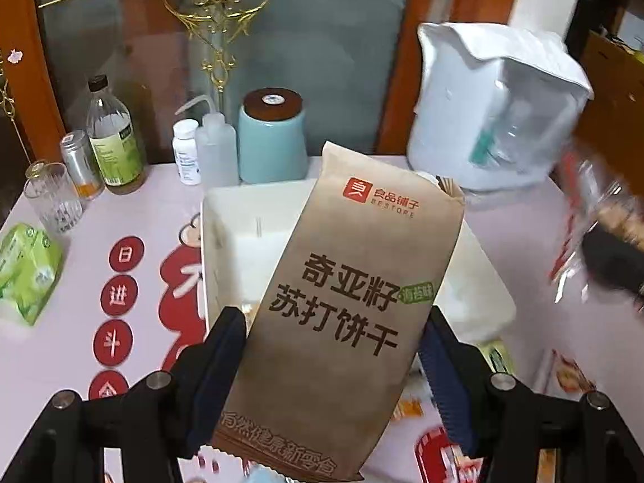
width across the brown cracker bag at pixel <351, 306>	55 mm
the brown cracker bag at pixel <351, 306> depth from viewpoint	112 mm
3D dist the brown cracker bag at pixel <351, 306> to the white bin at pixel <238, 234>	373 mm
